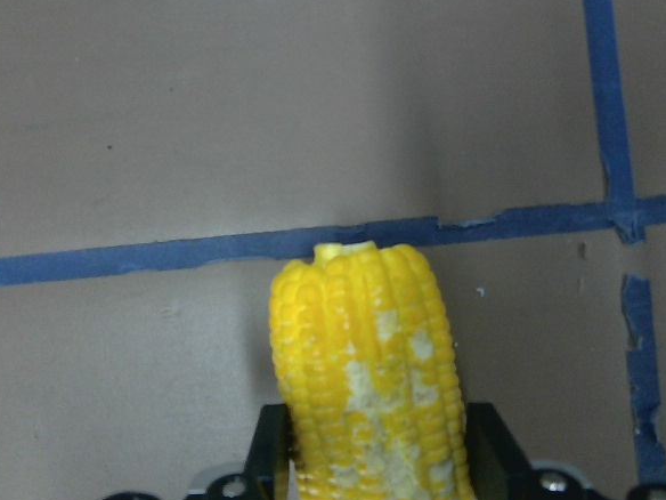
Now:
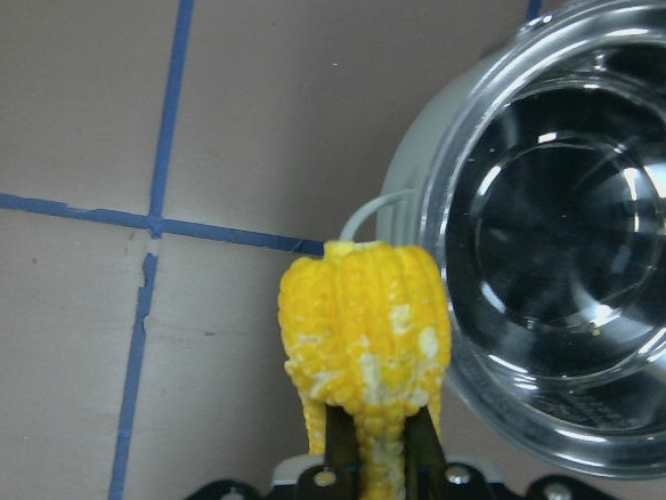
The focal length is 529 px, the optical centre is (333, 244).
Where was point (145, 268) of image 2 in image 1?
[627, 313]
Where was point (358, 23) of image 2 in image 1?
out of view
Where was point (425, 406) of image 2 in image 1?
moved
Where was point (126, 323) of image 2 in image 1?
[614, 437]
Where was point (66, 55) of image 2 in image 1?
out of view
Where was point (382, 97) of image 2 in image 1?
out of view
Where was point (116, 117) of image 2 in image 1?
[498, 20]
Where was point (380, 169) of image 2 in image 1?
out of view
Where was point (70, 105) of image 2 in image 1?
[402, 22]
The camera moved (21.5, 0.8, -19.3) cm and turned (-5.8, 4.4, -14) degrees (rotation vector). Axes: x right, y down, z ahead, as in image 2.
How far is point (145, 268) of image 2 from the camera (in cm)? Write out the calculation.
Same point in image 1: (627, 313)
Lens distortion: small
With the camera's turn undone = (627, 313) rotated by (5.8, -4.4, 14) degrees = (555, 319)
Disparity in x = 555 - 145 = 410 px
Pixels from centre = 555 - 333 = 222 px
Depth = (focal length * move right - pixels from centre * move ahead) / disparity = (529 * 21.5 - 222 * (-19.3)) / 410 = (11373.5 - (-4284.6)) / 410 = 15658.1 / 410 = 38.2 cm
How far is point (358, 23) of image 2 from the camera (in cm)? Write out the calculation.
Same point in image 1: out of view, so can't triangulate
Estimated depth ~ 37.3 cm
